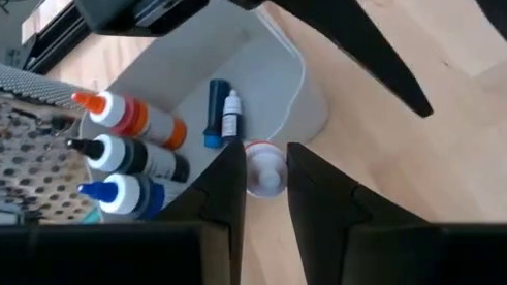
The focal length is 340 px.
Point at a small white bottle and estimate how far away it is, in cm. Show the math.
Location: (266, 159)
Edge pixels: (266, 141), (267, 197)
Span in the image = √((267 - 266)² + (197 - 141)²) = 56 px
Physical span ≈ 1.7 cm
Distance = focal length · physical span / span in the image = 340 · 1.7 / 56 = 10.3 cm
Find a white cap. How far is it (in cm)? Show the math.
Location: (124, 203)
Edge pixels: (118, 213), (124, 174)
Span in the image = √((124 - 118)² + (213 - 174)²) = 39 px
Physical span ≈ 2.7 cm
Distance = focal length · physical span / span in the image = 340 · 2.7 / 39 = 23.5 cm
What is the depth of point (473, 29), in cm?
24.3
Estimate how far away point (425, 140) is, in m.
0.234
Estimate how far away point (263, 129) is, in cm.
30.2
